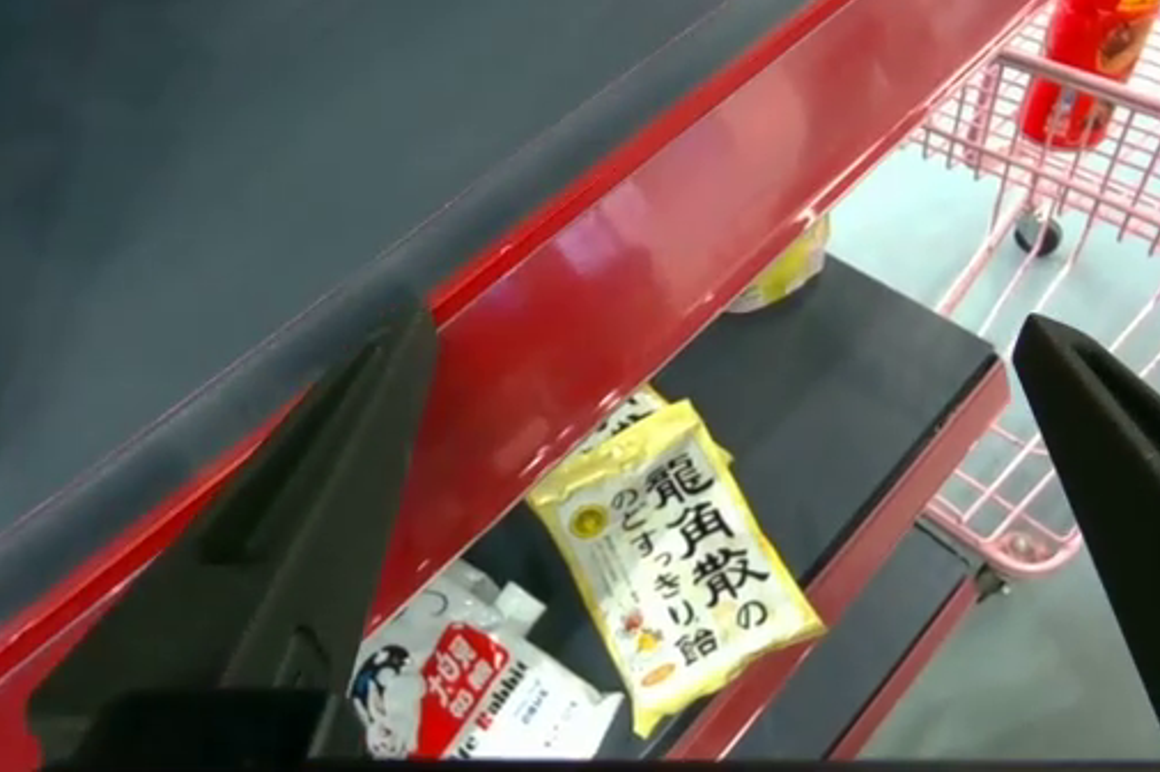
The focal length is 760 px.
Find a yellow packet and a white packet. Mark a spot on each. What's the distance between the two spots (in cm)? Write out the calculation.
Yellow packet: pixel (692, 596), depth ≈ 48.8 cm
White packet: pixel (462, 695), depth ≈ 45.9 cm
Difference across the image ≈ 15.0 cm
Depth difference = 48.8 - 45.9 = 2.9 cm
Total distance = √(difference across the image² + depth difference²) = √(15.0² + 2.9²) = 15.3 cm
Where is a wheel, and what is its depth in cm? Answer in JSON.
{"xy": [1025, 233], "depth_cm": 120.5}
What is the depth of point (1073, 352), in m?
0.115
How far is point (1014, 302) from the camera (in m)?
1.209
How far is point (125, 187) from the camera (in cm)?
15.5
